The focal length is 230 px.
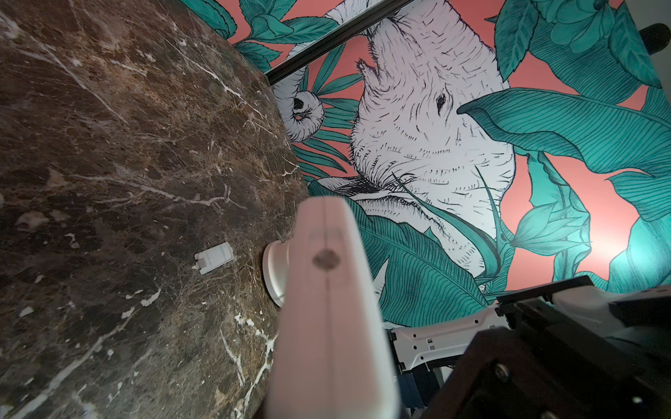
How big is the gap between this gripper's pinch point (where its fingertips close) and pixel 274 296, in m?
0.325

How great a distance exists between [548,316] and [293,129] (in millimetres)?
813

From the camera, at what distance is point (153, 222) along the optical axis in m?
0.253

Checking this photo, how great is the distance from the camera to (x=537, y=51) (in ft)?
2.090

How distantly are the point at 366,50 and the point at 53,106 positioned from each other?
765mm

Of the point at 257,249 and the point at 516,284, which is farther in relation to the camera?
the point at 516,284

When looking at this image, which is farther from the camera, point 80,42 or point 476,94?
point 476,94

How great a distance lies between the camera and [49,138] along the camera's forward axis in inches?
7.67

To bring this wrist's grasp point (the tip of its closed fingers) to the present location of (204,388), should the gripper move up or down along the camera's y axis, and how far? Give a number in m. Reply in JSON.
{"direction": "down", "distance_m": 0.130}

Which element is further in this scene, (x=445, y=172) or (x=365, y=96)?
(x=365, y=96)

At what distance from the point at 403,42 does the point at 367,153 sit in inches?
13.13

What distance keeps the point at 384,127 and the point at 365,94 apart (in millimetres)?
122

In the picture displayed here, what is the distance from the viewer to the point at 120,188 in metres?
0.234

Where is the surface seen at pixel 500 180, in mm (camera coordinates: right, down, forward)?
(502, -59, 684)

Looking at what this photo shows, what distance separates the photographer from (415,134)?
2.414ft

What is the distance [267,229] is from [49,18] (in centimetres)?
35.0

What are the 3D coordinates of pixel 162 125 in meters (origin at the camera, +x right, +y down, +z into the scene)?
(-0.217, -0.093, 0.308)

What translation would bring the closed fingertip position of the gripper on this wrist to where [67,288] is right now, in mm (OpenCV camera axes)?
(-193, 10, 81)

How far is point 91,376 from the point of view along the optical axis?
0.172 meters

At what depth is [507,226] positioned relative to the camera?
690mm

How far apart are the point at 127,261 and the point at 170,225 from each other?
2.34 inches

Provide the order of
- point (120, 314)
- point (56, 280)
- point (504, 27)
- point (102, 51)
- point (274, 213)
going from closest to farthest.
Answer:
point (56, 280)
point (120, 314)
point (102, 51)
point (274, 213)
point (504, 27)

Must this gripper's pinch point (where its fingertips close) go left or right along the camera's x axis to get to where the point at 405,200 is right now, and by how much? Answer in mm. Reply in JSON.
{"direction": "right", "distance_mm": 248}

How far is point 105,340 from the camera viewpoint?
0.607 ft

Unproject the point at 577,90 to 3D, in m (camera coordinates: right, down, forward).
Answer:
(0.656, -0.274, 0.617)

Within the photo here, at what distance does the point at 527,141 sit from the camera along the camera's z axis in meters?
0.659

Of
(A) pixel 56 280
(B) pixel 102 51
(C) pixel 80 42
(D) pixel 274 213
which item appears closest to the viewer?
(A) pixel 56 280
